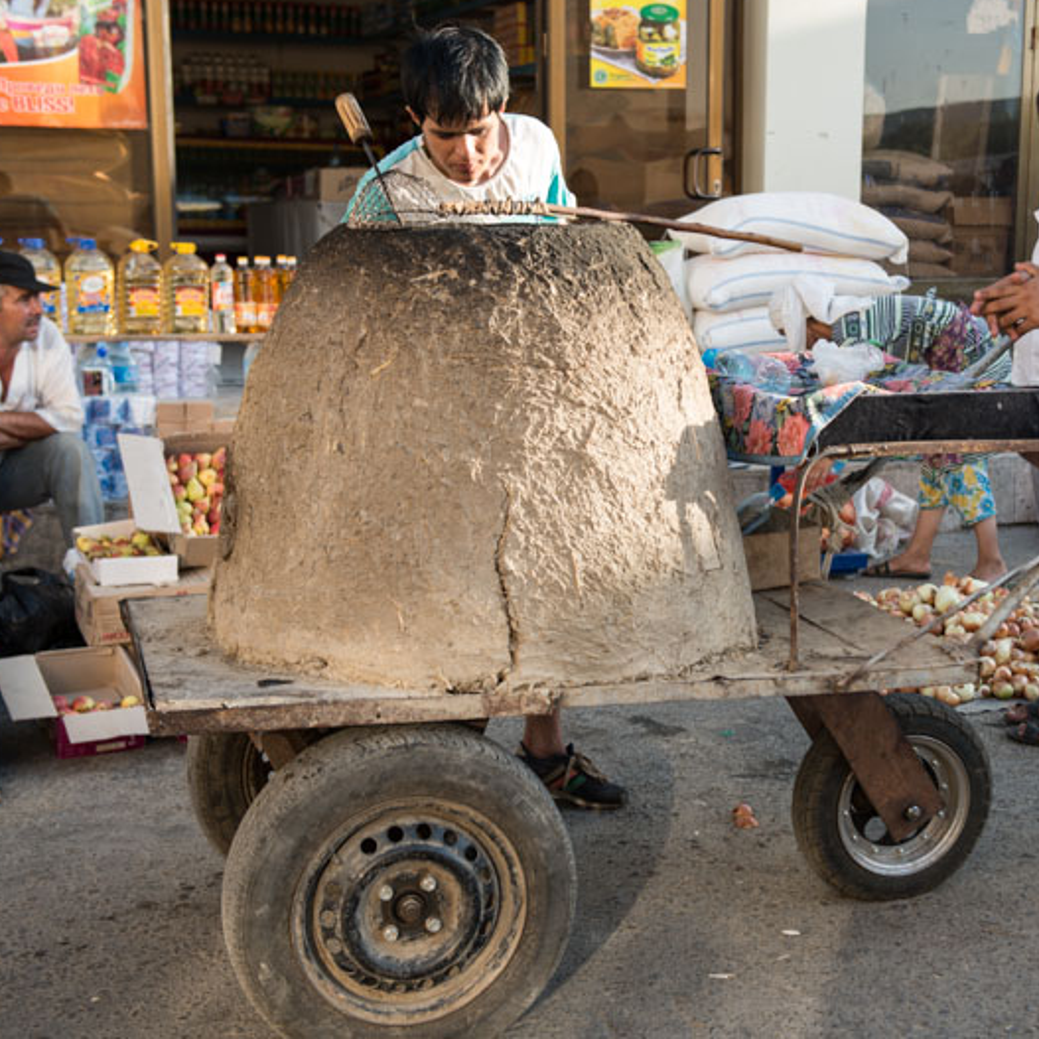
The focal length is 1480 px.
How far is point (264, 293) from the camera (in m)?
7.36
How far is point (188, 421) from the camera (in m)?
6.43
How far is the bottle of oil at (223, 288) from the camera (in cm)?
721.1
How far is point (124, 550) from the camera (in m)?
4.75
